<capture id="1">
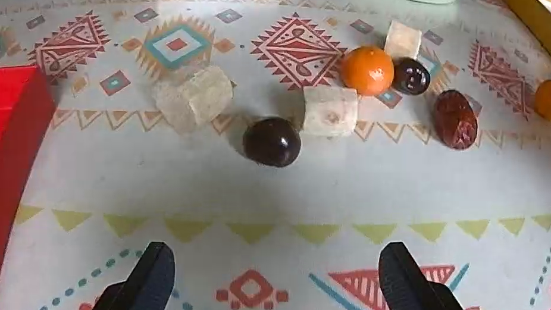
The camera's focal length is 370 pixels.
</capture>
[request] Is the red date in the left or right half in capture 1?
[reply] Right
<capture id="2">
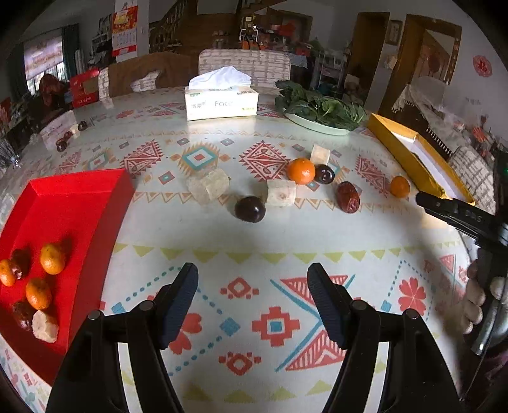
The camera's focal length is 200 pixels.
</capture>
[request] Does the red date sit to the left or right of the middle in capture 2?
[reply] Right
